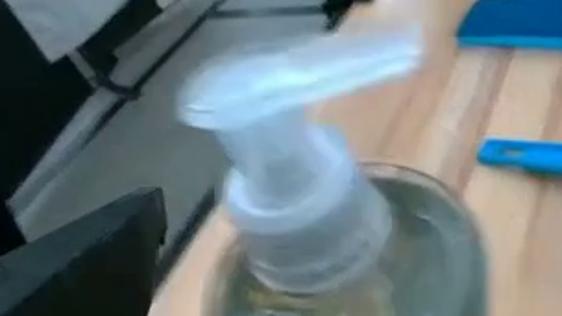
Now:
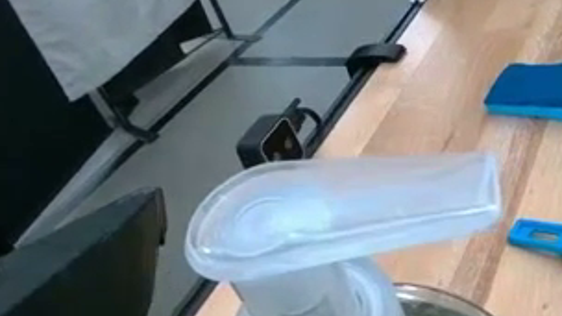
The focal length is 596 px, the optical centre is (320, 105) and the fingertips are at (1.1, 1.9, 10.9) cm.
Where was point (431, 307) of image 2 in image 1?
[395, 182]
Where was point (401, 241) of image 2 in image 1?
[354, 81]
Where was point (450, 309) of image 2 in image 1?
[411, 183]
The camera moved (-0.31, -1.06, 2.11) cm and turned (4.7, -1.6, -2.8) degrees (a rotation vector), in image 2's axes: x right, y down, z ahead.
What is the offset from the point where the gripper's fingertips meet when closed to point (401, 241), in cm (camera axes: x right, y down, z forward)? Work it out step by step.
In image 1: (354, 81)
Lens distortion: small
Without the rotation = (354, 81) rotated by (-4.7, 1.6, 2.8) degrees = (371, 132)
Parallax in y = 132 - 241 = -109 px
Pixels from centre = 132 - 105 = 27 px
Depth = (focal length × move down - pixels from centre × move ahead) / parallax = (596 × (-1.06) - 27 × 2.11) / (-109) = (-631.76 - 56.97) / (-109) = -688.73 / (-109) = 6.3 cm
Right of the camera = (x - centre x) × depth / focal length = (401 - 320) × 6.3 / 596 = 0.9 cm
Down from the camera = (y - centre y) × depth / focal length = (241 - 105) × 6.3 / 596 = 1.4 cm
From the fingertips = (right, down, depth) - fingertips = (0.9, 1.4, 6.3) - (1.1, 1.9, 10.9) = (-0.2, -0.5, -4.6) cm
Is that point where the fingertips would close? no
